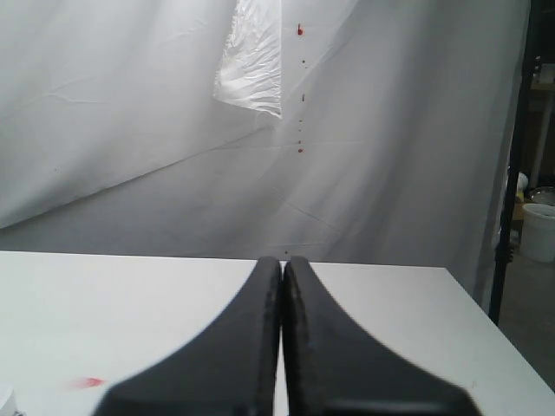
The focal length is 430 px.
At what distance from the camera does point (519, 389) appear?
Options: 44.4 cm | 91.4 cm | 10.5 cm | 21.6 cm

44.4 cm

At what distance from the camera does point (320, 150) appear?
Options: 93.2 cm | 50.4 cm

93.2 cm

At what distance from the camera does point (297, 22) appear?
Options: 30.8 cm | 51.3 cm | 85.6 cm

85.6 cm

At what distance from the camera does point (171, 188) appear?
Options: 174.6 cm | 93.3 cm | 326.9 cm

93.3 cm

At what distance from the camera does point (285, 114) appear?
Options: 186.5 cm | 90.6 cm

90.6 cm

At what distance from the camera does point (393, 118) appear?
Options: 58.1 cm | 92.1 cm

92.1 cm

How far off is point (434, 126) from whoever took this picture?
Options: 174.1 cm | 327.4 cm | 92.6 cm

92.6 cm

